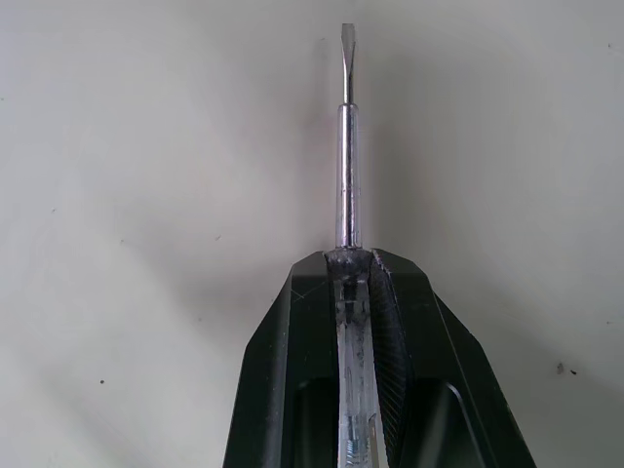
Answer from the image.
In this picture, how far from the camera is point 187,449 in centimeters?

9.7

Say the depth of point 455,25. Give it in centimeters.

10.5

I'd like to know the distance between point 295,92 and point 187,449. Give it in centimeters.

9.8

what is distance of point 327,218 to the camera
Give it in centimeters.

10.2

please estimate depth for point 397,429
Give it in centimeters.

6.5

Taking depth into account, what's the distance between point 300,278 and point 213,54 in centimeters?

6.9

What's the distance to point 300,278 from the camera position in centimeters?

7.9

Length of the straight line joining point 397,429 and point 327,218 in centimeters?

5.3

